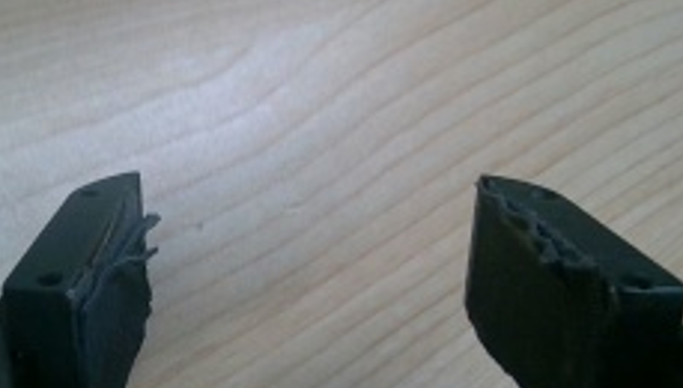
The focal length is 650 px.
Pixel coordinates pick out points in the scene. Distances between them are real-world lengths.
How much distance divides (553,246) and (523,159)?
87 mm

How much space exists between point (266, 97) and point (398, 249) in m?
0.043

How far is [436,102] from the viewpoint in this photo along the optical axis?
160 mm

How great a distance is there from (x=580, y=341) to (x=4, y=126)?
0.098m

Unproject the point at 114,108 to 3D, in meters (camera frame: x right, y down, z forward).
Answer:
(-0.044, -0.017, 0.121)

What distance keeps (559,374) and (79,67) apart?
9.7cm

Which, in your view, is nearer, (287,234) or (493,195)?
(493,195)

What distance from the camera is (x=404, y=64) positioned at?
0.523 ft

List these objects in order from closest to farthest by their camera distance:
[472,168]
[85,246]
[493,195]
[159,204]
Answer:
[85,246], [493,195], [159,204], [472,168]

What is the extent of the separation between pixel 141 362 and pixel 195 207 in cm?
3.1

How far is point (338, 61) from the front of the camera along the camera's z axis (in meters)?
0.150

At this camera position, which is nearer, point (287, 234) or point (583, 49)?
point (287, 234)

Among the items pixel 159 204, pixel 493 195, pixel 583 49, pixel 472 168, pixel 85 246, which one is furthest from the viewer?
pixel 583 49

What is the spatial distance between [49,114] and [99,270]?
2.16 inches

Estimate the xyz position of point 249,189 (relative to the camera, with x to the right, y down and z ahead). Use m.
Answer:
(-0.019, -0.001, 0.130)

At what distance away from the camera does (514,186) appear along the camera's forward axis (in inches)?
3.93

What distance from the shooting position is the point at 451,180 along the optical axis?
15.5cm

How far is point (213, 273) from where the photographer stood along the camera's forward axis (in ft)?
0.396

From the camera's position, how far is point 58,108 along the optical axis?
11.6cm

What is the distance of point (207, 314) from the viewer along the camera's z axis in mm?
118

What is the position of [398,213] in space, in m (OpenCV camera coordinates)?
(0.012, 0.004, 0.145)

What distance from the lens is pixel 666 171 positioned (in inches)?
7.56

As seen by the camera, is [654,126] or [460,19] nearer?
[460,19]
